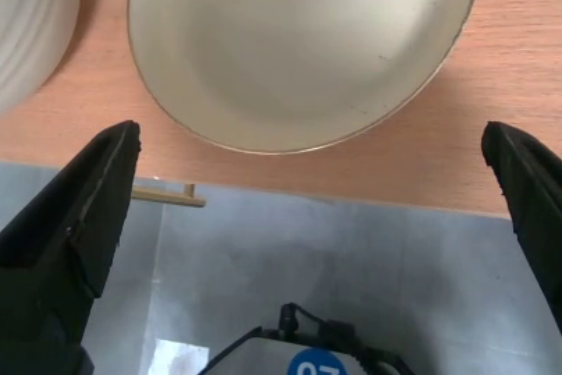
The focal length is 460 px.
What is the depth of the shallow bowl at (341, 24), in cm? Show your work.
True size ~ 15.0 cm
Opposite edges: (128, 24), (463, 24)
Size in pixels = 463 - 128 = 335 px
Depth = focal length * true size / size in pixels = 460 * 15.0 / 335 = 20.6 cm
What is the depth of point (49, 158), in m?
0.247
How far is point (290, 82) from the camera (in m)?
0.214
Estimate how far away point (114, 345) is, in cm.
99.7
